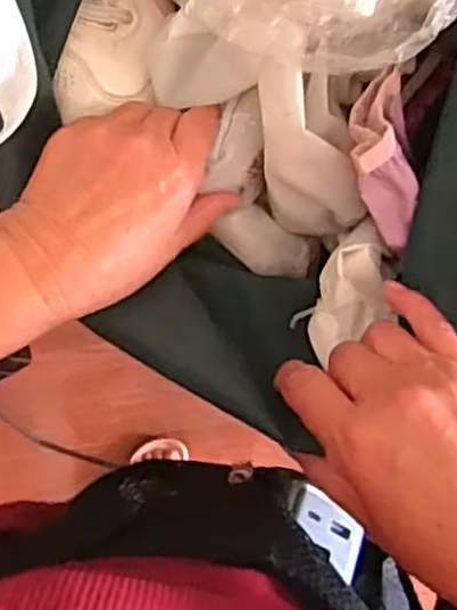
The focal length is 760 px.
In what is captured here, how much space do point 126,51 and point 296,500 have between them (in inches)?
10.05

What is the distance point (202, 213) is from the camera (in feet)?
1.26

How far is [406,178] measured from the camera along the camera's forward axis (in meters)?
0.35

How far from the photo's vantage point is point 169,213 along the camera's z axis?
0.35 m

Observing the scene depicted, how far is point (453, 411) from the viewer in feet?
1.05

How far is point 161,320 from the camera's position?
377 millimetres

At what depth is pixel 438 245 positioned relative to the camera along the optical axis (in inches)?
14.37

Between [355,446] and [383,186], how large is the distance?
11.6 cm

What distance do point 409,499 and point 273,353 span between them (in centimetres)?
9.8

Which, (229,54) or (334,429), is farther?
(229,54)

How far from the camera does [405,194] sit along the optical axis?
0.36m

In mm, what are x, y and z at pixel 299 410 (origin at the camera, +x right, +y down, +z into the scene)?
(29, 42, 346)

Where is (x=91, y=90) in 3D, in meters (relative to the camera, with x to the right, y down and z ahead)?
(-0.071, -0.111, 0.380)

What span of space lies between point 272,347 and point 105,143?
0.419ft

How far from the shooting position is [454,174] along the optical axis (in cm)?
35.2

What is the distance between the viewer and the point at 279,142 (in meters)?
0.36

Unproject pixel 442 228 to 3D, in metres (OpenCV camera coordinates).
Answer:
(0.099, -0.037, 0.363)

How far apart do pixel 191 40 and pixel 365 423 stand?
0.20 meters

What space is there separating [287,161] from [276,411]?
11.6 centimetres
